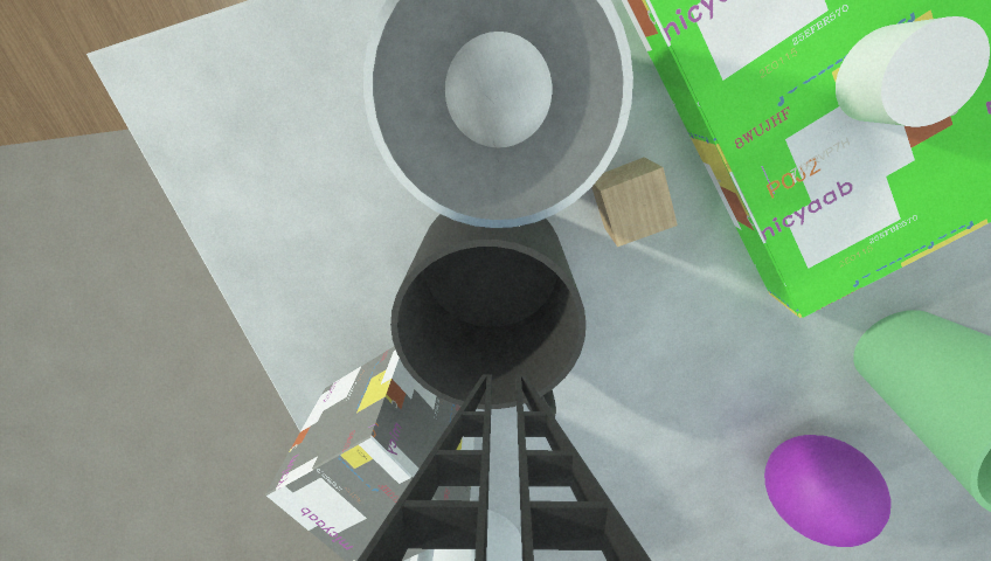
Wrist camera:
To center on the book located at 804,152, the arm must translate right.
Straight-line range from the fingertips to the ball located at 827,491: 234 millimeters.
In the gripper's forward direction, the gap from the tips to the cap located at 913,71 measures 49 millimeters.
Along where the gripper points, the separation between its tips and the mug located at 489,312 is 101 millimeters.
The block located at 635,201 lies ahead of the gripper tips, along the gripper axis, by 75 millimeters.
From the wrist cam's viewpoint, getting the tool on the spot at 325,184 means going up.
